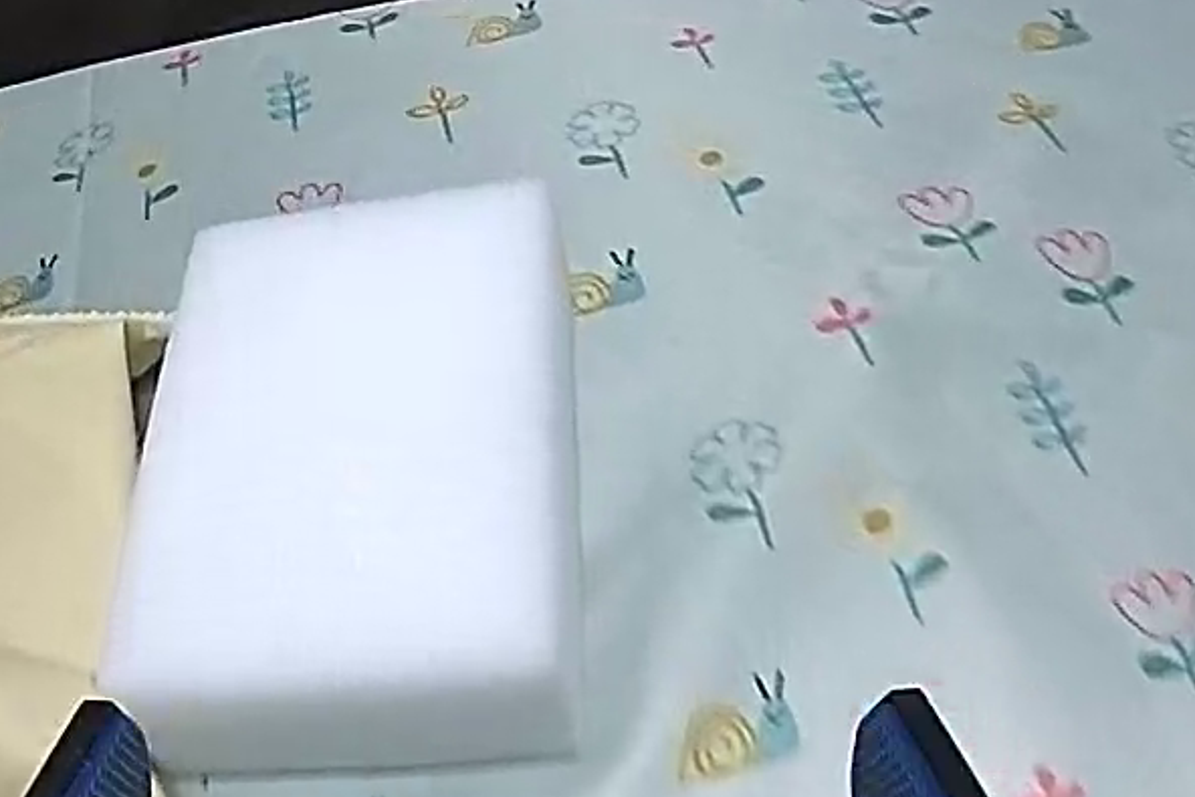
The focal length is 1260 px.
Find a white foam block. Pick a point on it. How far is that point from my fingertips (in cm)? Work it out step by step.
Where the fingertips would meet: pixel (512, 756), depth ~ 12.9 cm
White foam block: pixel (352, 549), depth ~ 17.9 cm
Forward = object depth - fingertip depth = 17.9 - 12.9 = 5.0 cm
Right of the fingertips ~ -2.3 cm
Down from the fingertips ~ -1.7 cm
Distance = sqrt(forward**2 + right**2 + down**2) = sqrt(5.0**2 + (-2.3)**2 + (-1.7)**2) = 5.8 cm
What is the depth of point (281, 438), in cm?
19.4
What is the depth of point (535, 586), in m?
0.171
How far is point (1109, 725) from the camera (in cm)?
17.1
